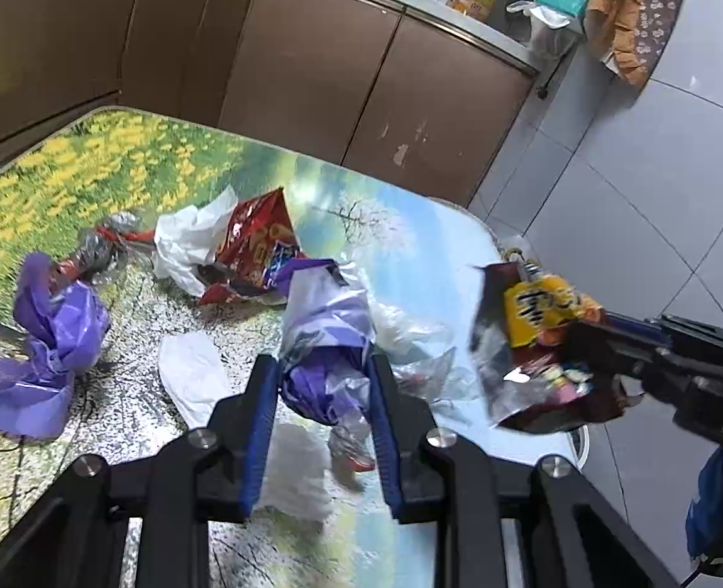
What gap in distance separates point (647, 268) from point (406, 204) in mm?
517

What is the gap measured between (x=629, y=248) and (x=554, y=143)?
1.386ft

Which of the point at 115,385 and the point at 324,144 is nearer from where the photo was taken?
the point at 115,385

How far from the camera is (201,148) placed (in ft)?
1.337

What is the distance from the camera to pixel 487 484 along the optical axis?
6.7cm

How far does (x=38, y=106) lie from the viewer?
0.351 meters

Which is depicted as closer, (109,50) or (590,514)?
(590,514)

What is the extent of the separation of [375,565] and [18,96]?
62.0 centimetres

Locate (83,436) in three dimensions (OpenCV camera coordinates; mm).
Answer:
(-140, 77, 151)

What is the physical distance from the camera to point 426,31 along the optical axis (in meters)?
0.924

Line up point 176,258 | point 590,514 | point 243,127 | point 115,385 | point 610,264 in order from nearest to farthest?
point 590,514 < point 115,385 < point 176,258 < point 610,264 < point 243,127

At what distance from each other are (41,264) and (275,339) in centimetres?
15.7

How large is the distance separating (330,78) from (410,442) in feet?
3.861

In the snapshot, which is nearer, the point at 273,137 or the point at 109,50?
the point at 109,50

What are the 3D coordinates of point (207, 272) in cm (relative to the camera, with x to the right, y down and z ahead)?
(-10.2, -1.3, 24.2)

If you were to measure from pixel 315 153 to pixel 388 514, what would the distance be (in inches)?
46.12

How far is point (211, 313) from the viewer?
0.248 meters

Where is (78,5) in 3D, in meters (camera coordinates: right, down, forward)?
(-0.390, -0.402, 0.316)

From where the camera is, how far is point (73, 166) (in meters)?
0.295

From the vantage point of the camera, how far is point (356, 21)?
3.019 feet

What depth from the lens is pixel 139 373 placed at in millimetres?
193

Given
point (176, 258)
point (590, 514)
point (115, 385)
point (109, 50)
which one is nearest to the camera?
point (590, 514)

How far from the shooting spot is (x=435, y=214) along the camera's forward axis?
1.660ft
